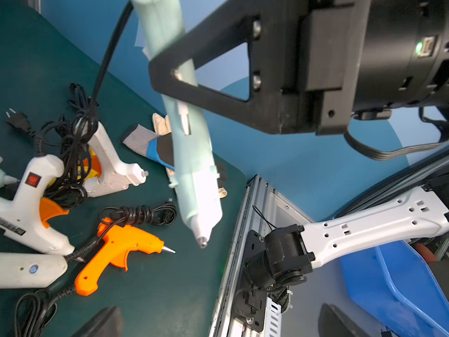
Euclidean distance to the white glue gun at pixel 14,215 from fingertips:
10.8 inches
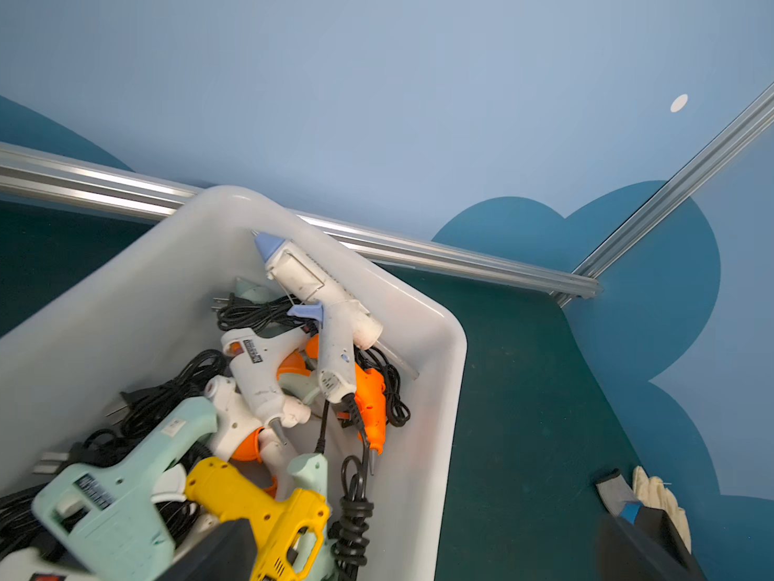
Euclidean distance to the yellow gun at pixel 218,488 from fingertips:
9.6 inches
